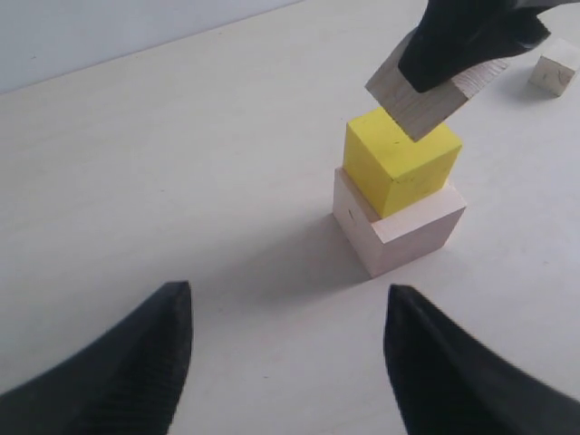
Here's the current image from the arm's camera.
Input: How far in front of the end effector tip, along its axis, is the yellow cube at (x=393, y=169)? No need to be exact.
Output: 20 cm.
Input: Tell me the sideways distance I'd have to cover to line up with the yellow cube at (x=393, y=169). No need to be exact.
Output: 7 cm right.
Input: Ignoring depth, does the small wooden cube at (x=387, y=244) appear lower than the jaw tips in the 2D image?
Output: No.
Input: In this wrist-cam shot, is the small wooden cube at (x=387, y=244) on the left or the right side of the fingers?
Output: Right.
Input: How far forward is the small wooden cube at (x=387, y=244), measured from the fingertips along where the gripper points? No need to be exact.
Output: 22 cm.
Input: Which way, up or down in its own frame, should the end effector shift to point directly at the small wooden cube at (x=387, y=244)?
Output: Down.
